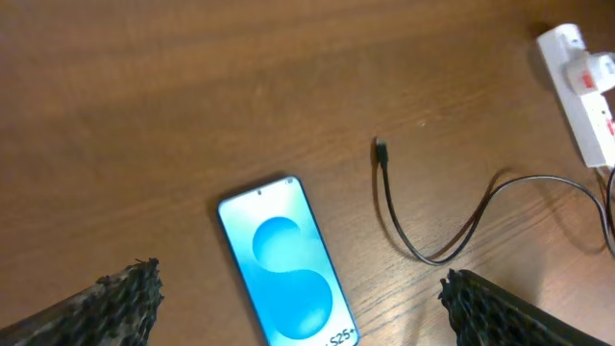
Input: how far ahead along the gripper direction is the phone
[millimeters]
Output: 132 millimeters
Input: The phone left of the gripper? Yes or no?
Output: yes
